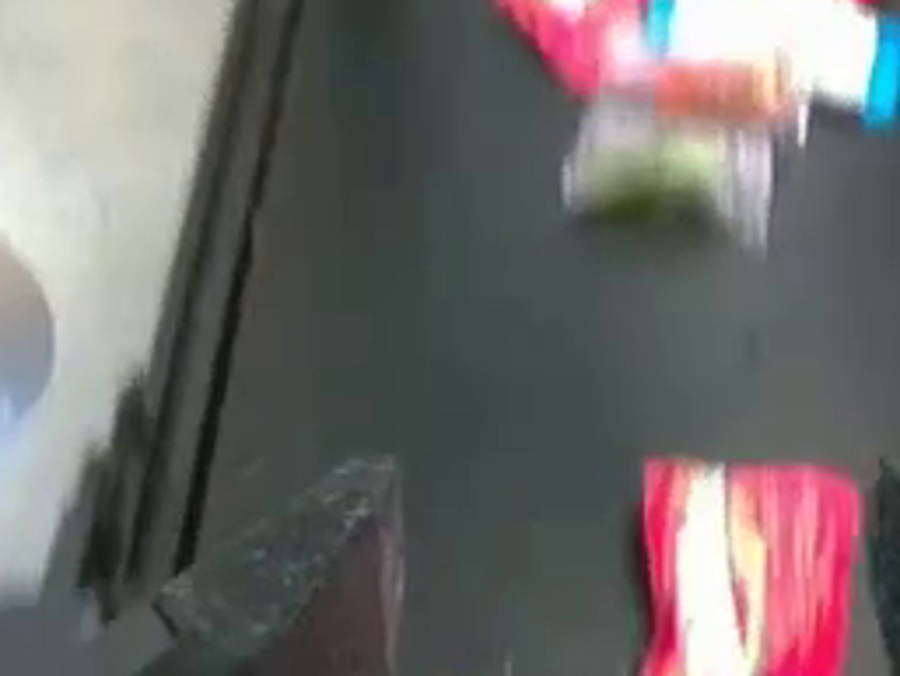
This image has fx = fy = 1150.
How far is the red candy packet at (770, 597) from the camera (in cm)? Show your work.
True size ≈ 5.2 cm
Endpoints: (653, 593), (849, 600)
Apparent size = √((849 - 653)² + (600 - 593)²) = 196 px
Distance = focal length × true size / apparent size = 1150 × 5.2 / 196 = 30.5 cm
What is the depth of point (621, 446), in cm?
32.9
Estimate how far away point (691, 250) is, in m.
0.36
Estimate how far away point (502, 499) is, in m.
0.32
